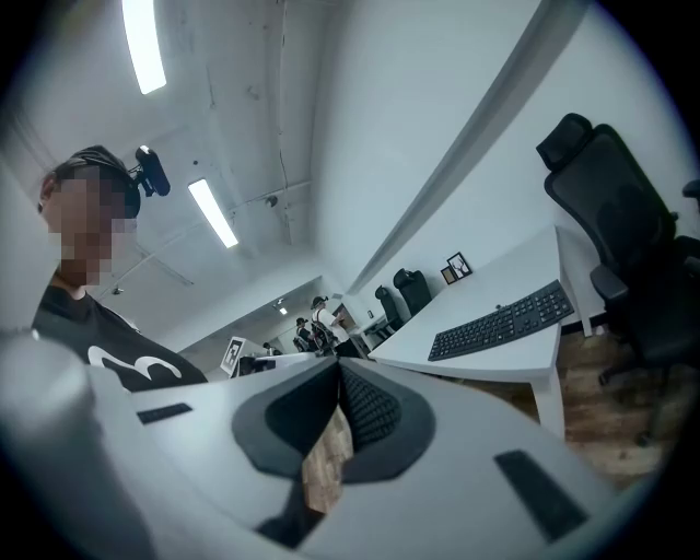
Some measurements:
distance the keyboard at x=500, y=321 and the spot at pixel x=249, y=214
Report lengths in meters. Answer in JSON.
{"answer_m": 3.18}
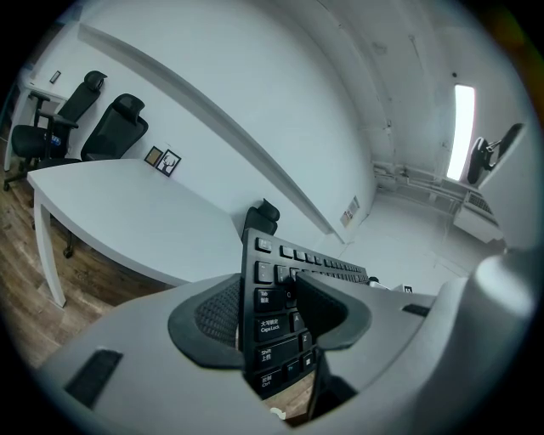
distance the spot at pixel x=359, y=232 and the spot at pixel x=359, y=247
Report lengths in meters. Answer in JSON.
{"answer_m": 0.24}
